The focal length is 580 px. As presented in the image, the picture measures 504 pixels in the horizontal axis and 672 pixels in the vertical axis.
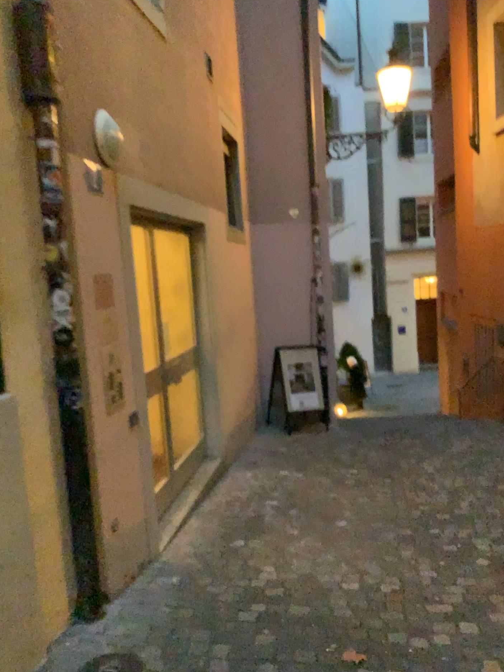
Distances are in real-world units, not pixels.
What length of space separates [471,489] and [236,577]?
245cm

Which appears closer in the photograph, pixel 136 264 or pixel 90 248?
pixel 90 248

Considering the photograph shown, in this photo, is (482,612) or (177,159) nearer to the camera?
(482,612)

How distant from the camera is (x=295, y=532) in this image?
13.1ft

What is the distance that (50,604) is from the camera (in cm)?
254

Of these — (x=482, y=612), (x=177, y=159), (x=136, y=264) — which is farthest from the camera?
(x=177, y=159)

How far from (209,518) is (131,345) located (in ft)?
5.34

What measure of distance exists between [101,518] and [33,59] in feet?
7.23

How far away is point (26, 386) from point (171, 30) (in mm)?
3318

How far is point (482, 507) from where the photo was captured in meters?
4.30

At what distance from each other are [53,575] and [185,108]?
371cm

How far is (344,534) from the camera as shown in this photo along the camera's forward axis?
12.7ft

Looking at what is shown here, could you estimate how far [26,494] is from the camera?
2374 mm

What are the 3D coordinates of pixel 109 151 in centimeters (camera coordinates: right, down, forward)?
(-75, -98, 303)

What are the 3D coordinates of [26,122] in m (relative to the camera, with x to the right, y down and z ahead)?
(-0.97, -0.92, 2.45)

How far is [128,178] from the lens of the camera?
139 inches

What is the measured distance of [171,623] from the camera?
2721 millimetres

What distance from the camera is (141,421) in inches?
141

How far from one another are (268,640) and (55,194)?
2229mm

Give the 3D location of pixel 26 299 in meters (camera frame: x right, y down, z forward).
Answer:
(-0.96, -0.15, 2.43)

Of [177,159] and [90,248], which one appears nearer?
[90,248]

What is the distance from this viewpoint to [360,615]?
9.04 feet

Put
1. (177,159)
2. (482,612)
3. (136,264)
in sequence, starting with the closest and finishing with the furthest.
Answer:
(482,612) < (136,264) < (177,159)
